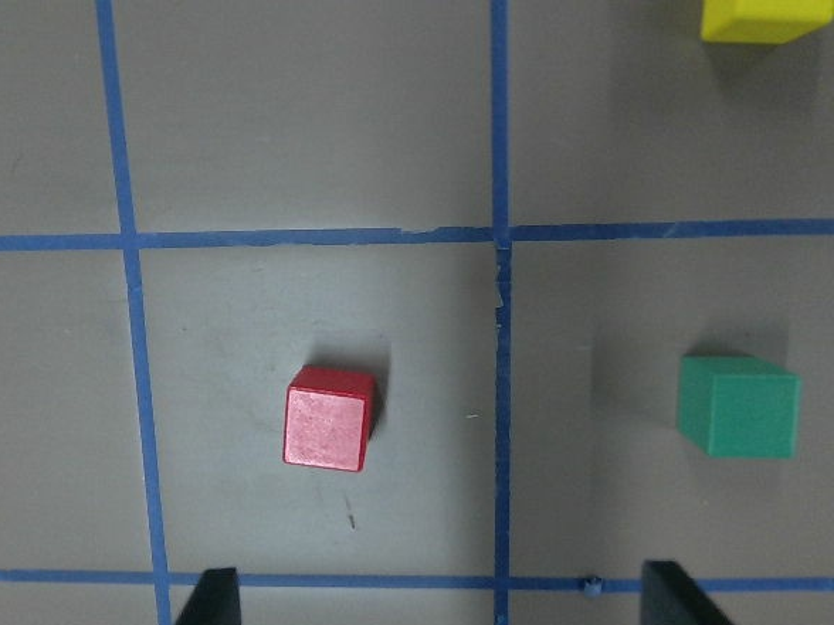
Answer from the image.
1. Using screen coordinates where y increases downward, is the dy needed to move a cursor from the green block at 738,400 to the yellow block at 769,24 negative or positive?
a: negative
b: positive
a
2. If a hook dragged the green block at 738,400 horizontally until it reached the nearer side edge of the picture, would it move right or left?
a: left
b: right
b
